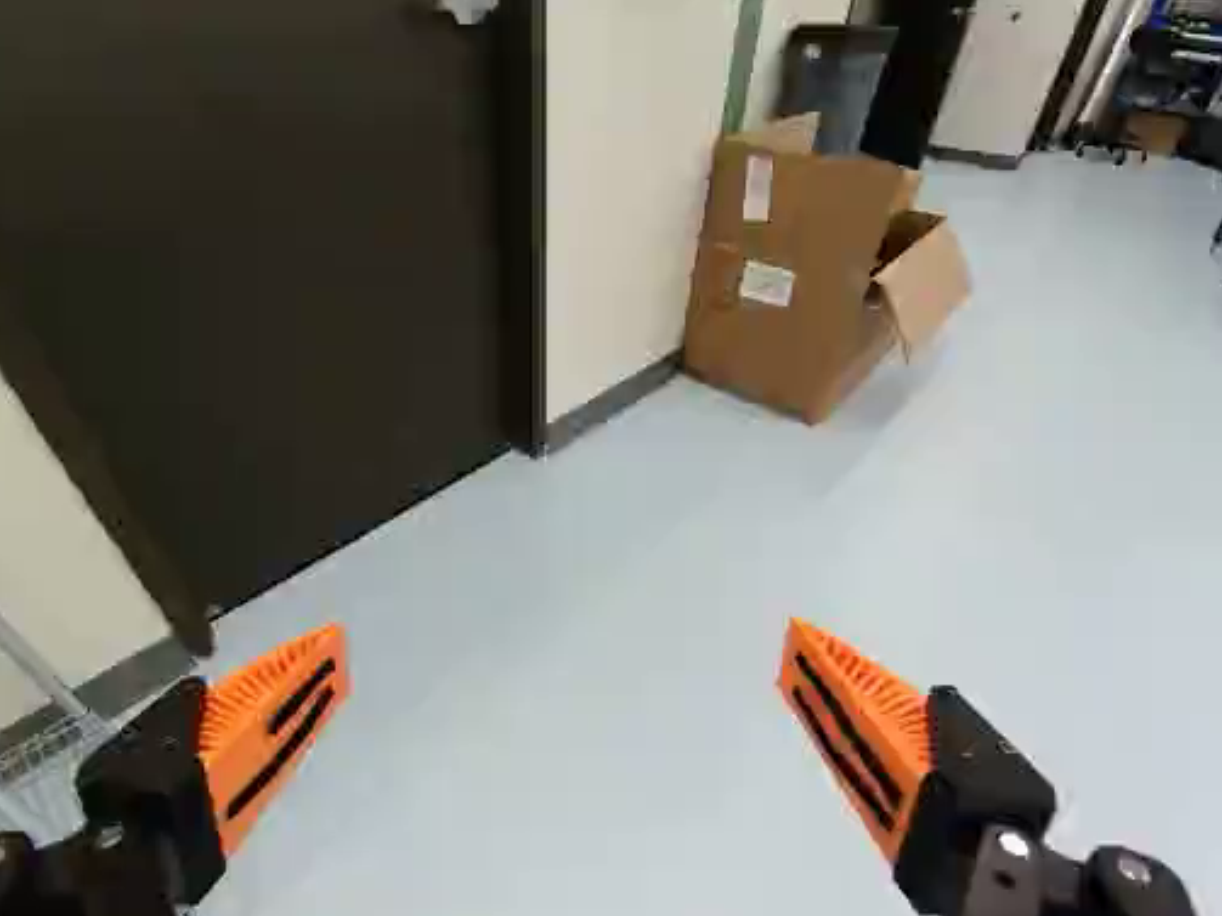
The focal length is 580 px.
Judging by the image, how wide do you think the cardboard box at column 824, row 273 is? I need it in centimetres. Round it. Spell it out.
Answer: seventy-three centimetres
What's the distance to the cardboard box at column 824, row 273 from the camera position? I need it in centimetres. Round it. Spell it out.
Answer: one hundred forty-seven centimetres
